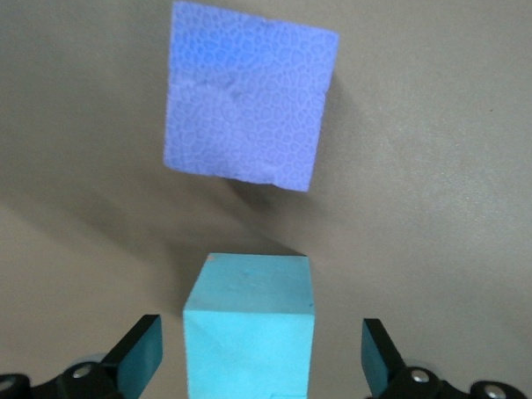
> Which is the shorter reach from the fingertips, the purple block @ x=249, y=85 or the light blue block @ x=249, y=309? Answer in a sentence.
Comparing distances from the fingertips to the purple block @ x=249, y=85 and to the light blue block @ x=249, y=309, the shorter one belongs to the light blue block.
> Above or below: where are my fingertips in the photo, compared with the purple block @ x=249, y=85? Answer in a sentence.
The fingertips appear below the purple block @ x=249, y=85 in the photo.
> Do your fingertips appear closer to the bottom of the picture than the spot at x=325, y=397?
No.
